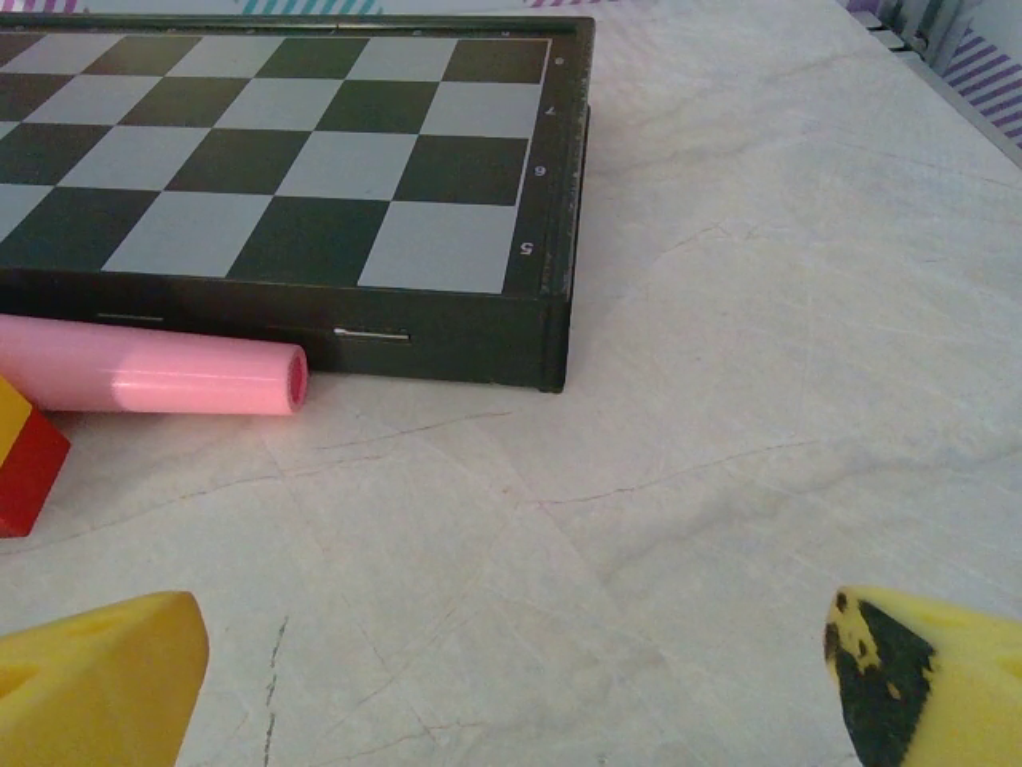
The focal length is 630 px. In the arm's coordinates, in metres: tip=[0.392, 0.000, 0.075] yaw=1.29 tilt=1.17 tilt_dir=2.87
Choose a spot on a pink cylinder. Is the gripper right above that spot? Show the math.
Pink cylinder: pixel (152, 385)
Spot straight below the gripper: (520, 726)
Offset right in the picture ≈ -0.106 m
Offset up in the picture ≈ 0.085 m
Picture right, in the arm's axes = (cos(yaw), sin(yaw)) = (cos(1.29), sin(1.29)) = (0.277, 0.961)
Picture up, in the arm's axes = (-sin(yaw), cos(yaw)) = (-0.961, 0.277)
Move = offset right · picture right + offset up · picture up = -0.106 · (0.277, 0.961) + 0.085 · (-0.961, 0.277) = (-0.111, -0.078) m
Goal = tip + move = (0.392, 0.000) + (-0.111, -0.078) = (0.281, -0.078) m
Distance to move = √((-0.111)² + (-0.078)²) = 0.136 m
Lined up (within 0.02 m)? 0.136 ≥ 0.02, so no
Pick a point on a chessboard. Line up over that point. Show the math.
Chessboard: pixel (289, 160)
Spot straight below the gripper: (520, 726)
Offset right in the picture ≈ -0.076 m
Offset up in the picture ≈ 0.167 m
Picture right, in the arm's axes = (cos(yaw), sin(yaw)) = (cos(1.29), sin(1.29)) = (0.277, 0.961)
Picture up, in the arm's axes = (-sin(yaw), cos(yaw)) = (-0.961, 0.277)
Move = offset right · picture right + offset up · picture up = -0.076 · (0.277, 0.961) + 0.167 · (-0.961, 0.277) = (-0.182, -0.027) m
Goal = tip + move = (0.392, 0.000) + (-0.182, -0.027) = (0.210, -0.027) m
Distance to move = √((-0.182)² + (-0.027)²) = 0.184 m
Lined up to begin with (within 0.02 m)? 0.184 ≥ 0.02, so no
